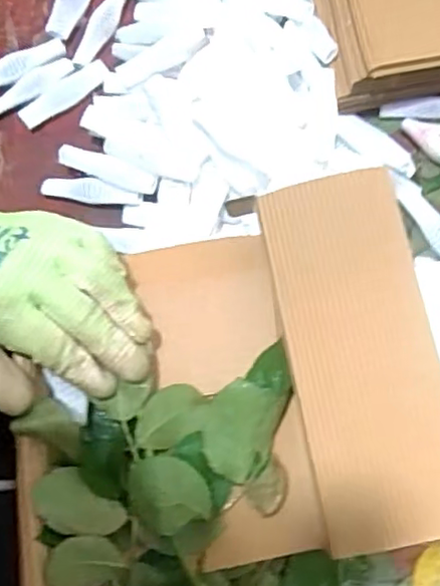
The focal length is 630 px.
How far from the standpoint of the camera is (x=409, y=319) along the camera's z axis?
0.35m

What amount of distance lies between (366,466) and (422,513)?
3.8cm

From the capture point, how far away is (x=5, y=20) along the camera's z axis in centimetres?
67.6

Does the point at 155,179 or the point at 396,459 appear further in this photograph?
the point at 155,179

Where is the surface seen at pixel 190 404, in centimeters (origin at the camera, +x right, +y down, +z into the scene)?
(-1.6, 7.1, 40.5)

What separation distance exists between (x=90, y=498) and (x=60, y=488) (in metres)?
0.02

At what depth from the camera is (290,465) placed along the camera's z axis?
39.6 cm

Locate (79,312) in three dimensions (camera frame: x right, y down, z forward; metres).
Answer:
(-0.076, 0.011, 0.370)

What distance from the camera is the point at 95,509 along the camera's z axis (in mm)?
373

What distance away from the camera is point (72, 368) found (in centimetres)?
37.6

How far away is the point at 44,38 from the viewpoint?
641mm

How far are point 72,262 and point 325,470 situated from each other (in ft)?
0.61

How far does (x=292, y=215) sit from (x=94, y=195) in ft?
0.86

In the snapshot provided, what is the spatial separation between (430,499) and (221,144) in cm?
33.6

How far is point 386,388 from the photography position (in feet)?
1.14

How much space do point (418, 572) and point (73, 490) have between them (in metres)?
0.26

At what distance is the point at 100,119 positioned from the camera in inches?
23.36

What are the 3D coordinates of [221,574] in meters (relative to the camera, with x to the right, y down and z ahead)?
(0.003, 0.172, 0.392)

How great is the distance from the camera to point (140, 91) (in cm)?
59.2
